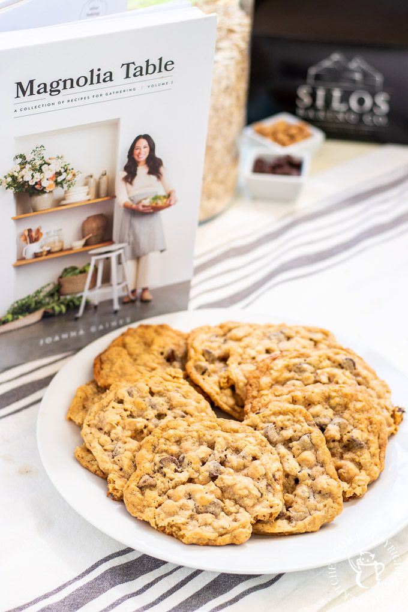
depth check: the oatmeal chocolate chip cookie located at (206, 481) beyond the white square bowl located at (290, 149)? no
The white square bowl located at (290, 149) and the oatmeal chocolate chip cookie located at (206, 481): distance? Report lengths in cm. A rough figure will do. about 51 cm
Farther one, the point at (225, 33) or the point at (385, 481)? the point at (225, 33)
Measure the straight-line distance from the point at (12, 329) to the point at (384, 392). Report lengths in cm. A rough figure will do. about 28 cm
